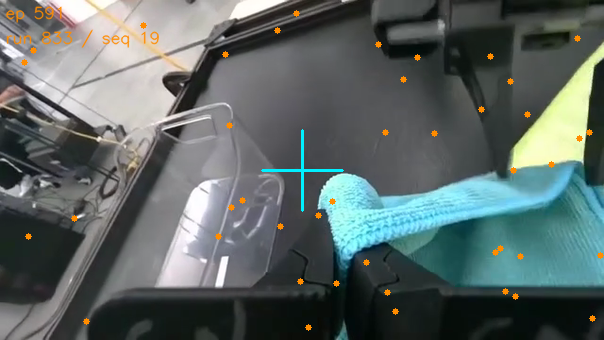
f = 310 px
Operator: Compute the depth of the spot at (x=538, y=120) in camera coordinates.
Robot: 24 centimetres
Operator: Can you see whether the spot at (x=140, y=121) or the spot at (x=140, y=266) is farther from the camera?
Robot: the spot at (x=140, y=121)
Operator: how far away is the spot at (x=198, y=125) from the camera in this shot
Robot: 31 centimetres
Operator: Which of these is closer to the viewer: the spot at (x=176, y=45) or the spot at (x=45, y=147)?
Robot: the spot at (x=45, y=147)
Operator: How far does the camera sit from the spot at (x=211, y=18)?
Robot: 282 centimetres
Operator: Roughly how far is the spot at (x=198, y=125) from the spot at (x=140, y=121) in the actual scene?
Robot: 247 centimetres
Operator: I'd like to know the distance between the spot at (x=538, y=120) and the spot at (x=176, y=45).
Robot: 317 centimetres
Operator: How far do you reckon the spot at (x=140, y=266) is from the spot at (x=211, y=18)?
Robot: 296 centimetres
